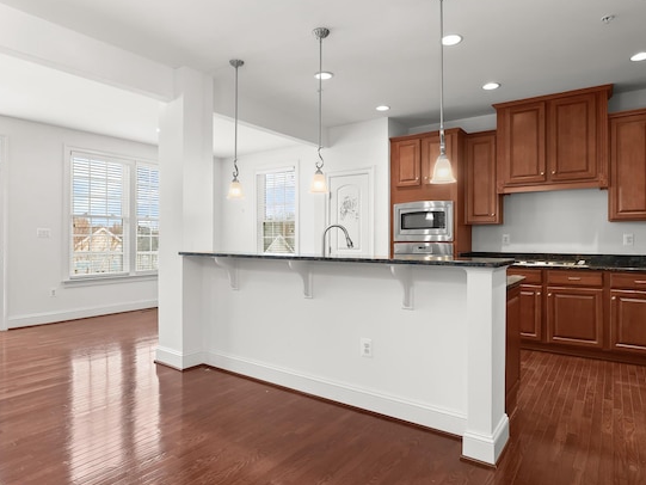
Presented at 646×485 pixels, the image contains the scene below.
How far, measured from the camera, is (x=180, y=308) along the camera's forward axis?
3.80 m

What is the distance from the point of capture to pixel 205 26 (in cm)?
303

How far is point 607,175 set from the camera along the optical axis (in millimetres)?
4259

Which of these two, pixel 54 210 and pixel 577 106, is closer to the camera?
pixel 577 106

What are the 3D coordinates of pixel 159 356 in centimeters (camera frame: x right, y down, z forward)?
(-158, 110, 398)

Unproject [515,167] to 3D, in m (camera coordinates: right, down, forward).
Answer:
(2.18, -0.85, 4.72)

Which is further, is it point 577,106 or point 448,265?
point 577,106

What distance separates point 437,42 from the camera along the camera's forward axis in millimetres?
3332

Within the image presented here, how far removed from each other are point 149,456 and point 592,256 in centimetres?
477

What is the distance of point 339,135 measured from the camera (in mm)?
6018

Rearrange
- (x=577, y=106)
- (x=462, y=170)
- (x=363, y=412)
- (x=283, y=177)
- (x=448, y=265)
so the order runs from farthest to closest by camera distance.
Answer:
(x=283, y=177) > (x=462, y=170) > (x=577, y=106) > (x=363, y=412) > (x=448, y=265)

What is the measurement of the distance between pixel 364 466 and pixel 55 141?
240 inches

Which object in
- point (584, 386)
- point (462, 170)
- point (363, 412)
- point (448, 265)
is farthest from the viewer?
point (462, 170)

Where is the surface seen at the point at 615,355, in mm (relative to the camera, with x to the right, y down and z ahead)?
(2870, 1104, 4150)

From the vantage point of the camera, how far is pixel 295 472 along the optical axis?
7.10ft

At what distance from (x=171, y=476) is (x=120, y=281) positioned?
532 cm

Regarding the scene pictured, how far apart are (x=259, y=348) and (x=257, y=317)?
0.86 ft

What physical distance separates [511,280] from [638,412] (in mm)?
1298

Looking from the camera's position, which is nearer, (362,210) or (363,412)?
(363,412)

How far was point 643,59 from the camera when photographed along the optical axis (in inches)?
145

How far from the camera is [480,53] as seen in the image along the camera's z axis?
3549mm

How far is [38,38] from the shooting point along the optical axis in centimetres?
289

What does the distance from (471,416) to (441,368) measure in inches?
13.5
